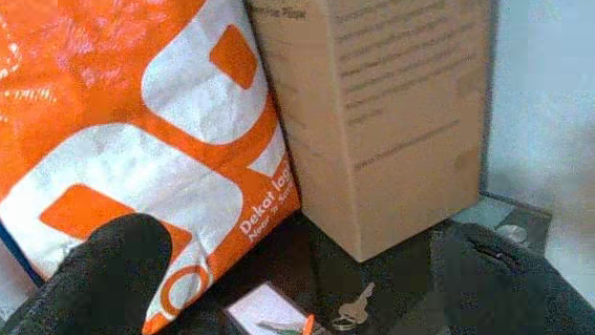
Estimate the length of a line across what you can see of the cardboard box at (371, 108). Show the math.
Real span ~ 21.2 cm
Edge pixels: (279, 108), (485, 108)
Span in the image = 485 - 279 = 206 px
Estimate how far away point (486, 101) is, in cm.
48.1
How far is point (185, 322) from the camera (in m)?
0.466
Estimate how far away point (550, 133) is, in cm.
44.9
